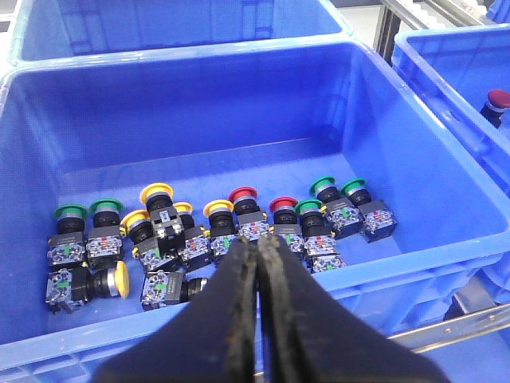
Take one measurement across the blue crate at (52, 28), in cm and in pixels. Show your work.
Actual size ≈ 42.4 cm
Edges: (13, 31), (351, 31)
Size in the image = 351 - 13 = 338 px
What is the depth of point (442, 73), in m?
0.579
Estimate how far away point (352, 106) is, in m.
0.529
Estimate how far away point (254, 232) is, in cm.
45.4
